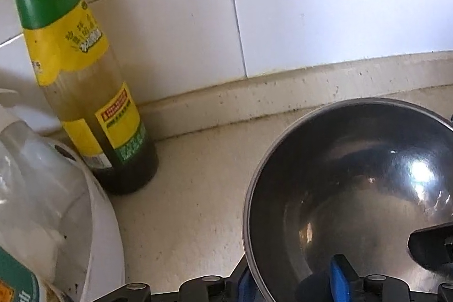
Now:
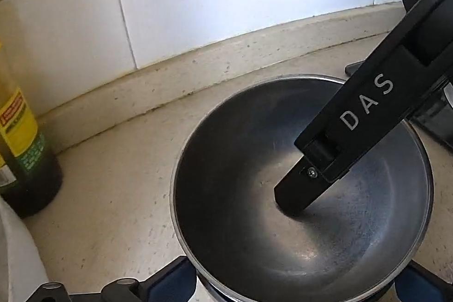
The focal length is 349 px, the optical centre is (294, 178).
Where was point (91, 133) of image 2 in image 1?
[192, 128]
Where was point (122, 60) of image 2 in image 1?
[232, 66]
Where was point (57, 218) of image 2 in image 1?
[145, 206]
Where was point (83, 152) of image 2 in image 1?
[181, 146]
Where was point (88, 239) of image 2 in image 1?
[168, 234]
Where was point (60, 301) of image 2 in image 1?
on the gripper
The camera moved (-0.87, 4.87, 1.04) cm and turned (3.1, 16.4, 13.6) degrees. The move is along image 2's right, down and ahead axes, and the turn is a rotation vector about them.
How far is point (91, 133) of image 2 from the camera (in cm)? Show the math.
In image 1: (192, 128)
Lens distortion: too large to triangulate
Depth by eye ≈ 30.2 cm
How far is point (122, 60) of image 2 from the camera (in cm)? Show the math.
In image 1: (232, 66)
Lens distortion: too large to triangulate
Depth by eye ≈ 29.4 cm
